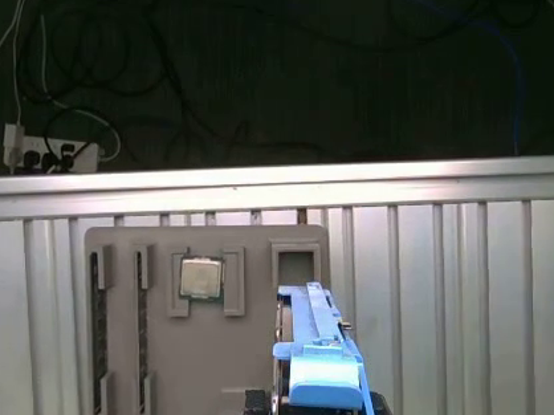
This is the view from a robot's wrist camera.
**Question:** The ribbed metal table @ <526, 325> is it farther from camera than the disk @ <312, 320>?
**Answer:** Yes.

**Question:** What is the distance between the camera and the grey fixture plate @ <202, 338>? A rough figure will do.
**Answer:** 0.45 m.

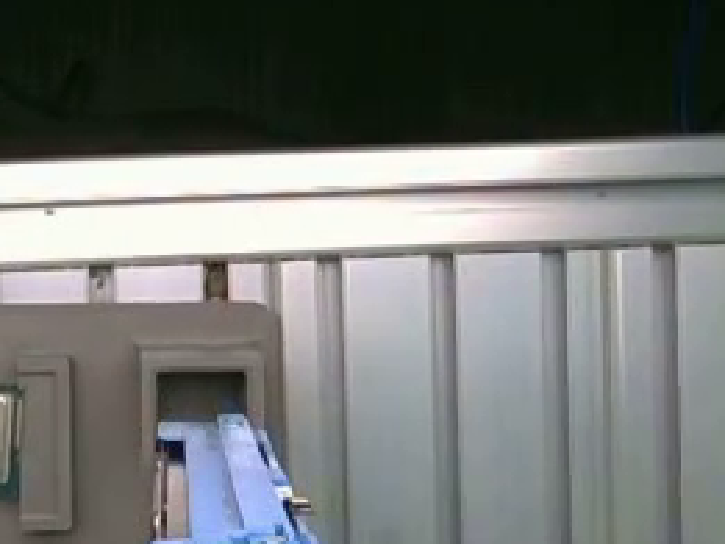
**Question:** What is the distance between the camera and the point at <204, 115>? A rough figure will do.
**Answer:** 1.21 m.

